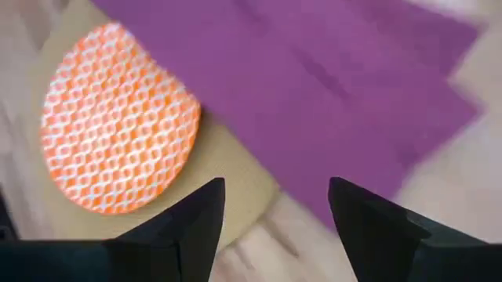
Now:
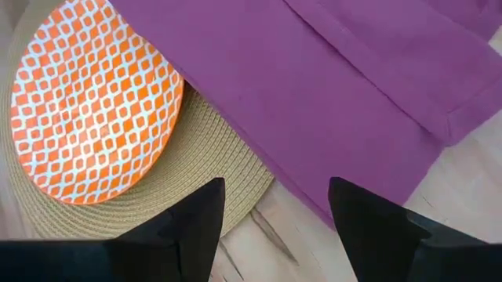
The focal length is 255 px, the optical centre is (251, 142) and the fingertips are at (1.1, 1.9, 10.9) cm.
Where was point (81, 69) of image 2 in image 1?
[104, 93]
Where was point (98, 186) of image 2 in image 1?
[124, 197]
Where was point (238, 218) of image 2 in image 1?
[249, 225]
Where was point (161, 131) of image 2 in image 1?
[181, 148]
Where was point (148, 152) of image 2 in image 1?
[170, 166]
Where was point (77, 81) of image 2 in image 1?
[101, 104]
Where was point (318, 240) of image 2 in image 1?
[320, 242]
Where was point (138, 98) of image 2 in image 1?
[157, 118]
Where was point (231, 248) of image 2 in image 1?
[244, 251]
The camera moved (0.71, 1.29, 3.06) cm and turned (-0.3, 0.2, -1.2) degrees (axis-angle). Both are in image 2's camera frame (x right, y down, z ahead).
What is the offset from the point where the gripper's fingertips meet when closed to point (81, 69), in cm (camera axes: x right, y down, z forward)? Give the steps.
In image 1: (104, 93)
Lens distortion: small
Corrected for the turn = (104, 93) rotated by (0.3, -0.2, 1.2) degrees = (104, 88)
Shift in x = 104 − 81 = 23 px
Pixels from centre = 104 − 251 = -147 px
Depth = (focal length × move right − pixels from centre × move ahead) ÷ shift = (255 × 0.71 − (-147) × 3.06) ÷ 23 = (181.05 − (-449.82)) ÷ 23 = 630.87 ÷ 23 = 27.4 cm
Right of the camera ≈ -18.6 cm
Down from the camera ≈ -8.0 cm
From the fingertips = (right, down, depth) − fingertips = (-18.6, -8.0, 27.4) − (1.1, 1.9, 10.9) = (-19.7, -9.9, 16.5) cm
Between the fingers? no
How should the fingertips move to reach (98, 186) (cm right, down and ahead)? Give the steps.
In image 1: (124, 197)
Lens distortion: small
Corrected for the turn = (124, 197) rotated by (0.3, -0.2, 1.2) degrees = (122, 193)
Shift in x = 122 − 98 = 24 px
Pixels from centre = 122 − 251 = -129 px
Depth = (focal length × move right − pixels from centre × move ahead) ÷ shift = (255 × 0.71 − (-129) × 3.06) ÷ 24 = (181.05 − (-394.74)) ÷ 24 = 575.79 ÷ 24 = 24.0 cm
Right of the camera ≈ -14.6 cm
Down from the camera ≈ 4.1 cm
From the fingertips = (right, down, depth) − fingertips = (-14.6, 4.1, 24.0) − (1.1, 1.9, 10.9) = (-15.7, 2.2, 13.1) cm
Between the fingers? no
